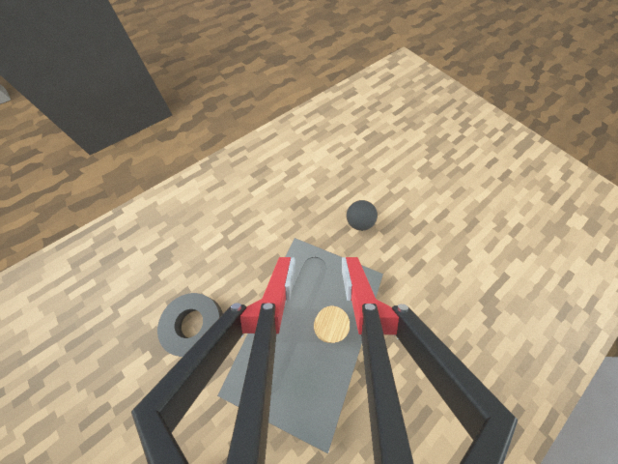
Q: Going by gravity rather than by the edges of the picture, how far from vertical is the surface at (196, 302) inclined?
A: 90 deg.
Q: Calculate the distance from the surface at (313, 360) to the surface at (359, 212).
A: 7 inches.
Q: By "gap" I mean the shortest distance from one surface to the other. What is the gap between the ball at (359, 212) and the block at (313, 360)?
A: 2 inches.
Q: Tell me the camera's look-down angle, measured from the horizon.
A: 66 deg.
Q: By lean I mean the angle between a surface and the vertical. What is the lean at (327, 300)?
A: 90 deg.
